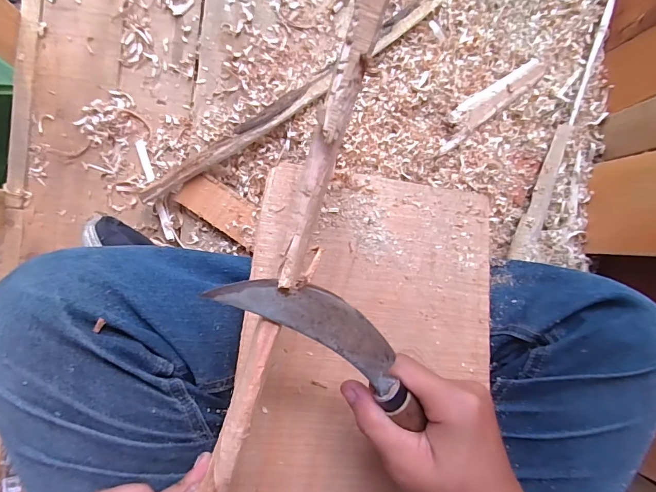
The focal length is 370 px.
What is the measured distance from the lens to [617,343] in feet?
0.951

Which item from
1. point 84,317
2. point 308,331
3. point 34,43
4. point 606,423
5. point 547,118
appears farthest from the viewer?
point 547,118

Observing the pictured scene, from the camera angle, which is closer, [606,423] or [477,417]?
[477,417]

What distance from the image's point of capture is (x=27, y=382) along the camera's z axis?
22.3 centimetres

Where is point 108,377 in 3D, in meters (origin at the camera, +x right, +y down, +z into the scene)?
(-0.138, 0.083, 0.234)

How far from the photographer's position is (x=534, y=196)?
0.473 metres

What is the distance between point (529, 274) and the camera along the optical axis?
0.340 metres

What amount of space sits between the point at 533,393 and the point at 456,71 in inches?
15.13

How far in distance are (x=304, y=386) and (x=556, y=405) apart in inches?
7.80

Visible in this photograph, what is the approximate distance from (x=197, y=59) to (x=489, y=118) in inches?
14.31

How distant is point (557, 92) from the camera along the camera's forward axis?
485 mm

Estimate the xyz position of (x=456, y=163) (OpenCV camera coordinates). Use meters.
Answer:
(0.162, -0.103, 0.472)

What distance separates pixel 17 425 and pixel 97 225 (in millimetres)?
185

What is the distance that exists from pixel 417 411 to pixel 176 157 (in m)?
0.383

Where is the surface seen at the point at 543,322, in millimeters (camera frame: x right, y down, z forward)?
(174, 62, 298)

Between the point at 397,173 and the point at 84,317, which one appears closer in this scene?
the point at 84,317

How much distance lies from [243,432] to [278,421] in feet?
0.348

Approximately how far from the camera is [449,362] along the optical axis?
29.9 centimetres

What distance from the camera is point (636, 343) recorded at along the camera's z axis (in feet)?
0.951

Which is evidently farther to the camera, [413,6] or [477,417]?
[413,6]

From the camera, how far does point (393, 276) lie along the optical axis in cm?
30.3

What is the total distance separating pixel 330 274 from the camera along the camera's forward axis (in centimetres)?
29.3

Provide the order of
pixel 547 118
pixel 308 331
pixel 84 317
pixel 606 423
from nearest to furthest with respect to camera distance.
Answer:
pixel 308 331, pixel 84 317, pixel 606 423, pixel 547 118
